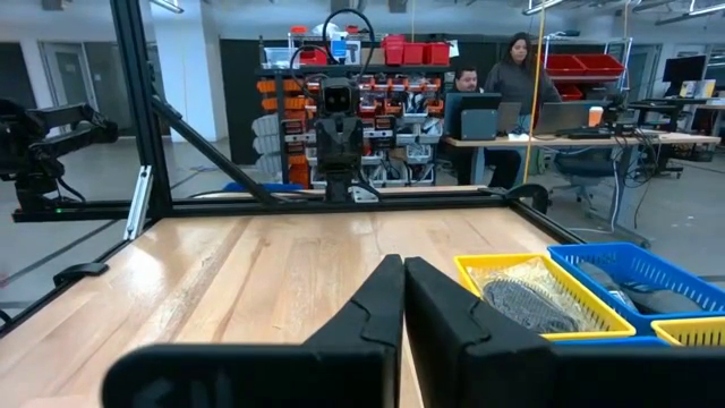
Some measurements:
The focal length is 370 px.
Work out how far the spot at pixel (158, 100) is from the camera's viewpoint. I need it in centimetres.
The image puts the spot at pixel (158, 100) at a depth of 66.9 centimetres.
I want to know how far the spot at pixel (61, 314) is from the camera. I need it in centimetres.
In camera coordinates, the spot at pixel (61, 314) has a depth of 41.4 centimetres.
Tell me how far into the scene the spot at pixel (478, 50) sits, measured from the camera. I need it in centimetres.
The estimated depth of the spot at pixel (478, 50) from the camera is 336.9 centimetres.
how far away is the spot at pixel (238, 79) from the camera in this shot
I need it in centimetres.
As far as I can tell, the spot at pixel (238, 79) is 357.5 centimetres from the camera.
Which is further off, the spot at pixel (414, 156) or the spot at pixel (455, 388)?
Between the spot at pixel (414, 156) and the spot at pixel (455, 388), the more distant from the lens is the spot at pixel (414, 156).
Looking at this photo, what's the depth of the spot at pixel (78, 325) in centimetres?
The spot at pixel (78, 325) lies at roughly 39.4 centimetres from the camera.
